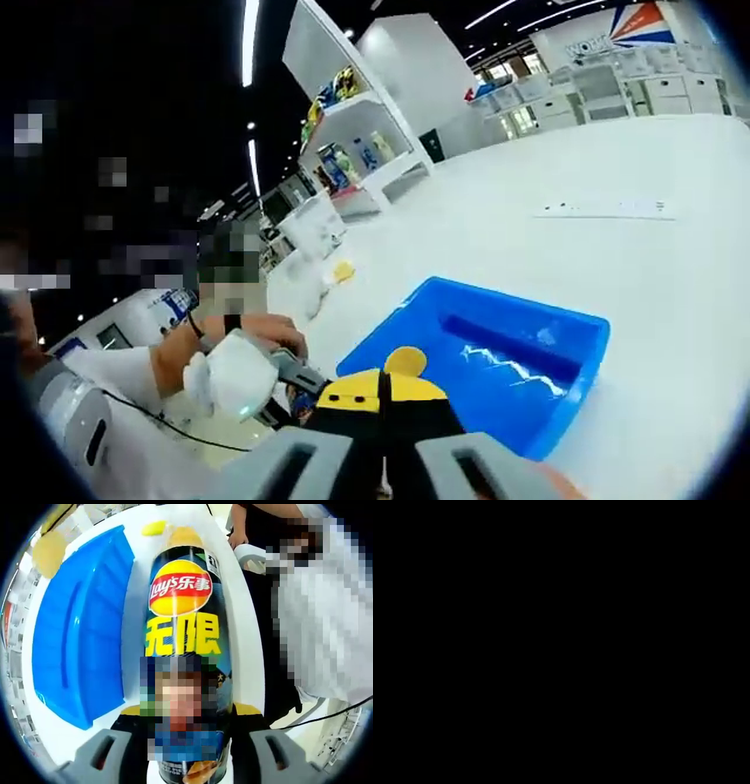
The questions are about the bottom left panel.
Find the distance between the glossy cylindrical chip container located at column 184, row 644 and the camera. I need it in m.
0.063 m, roughly.
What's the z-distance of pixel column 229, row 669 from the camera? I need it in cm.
About 7.4 cm.
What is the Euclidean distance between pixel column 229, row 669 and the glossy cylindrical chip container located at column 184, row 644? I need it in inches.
Looks like 1.3 in.
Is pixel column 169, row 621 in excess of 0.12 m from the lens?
No
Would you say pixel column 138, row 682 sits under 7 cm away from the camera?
No
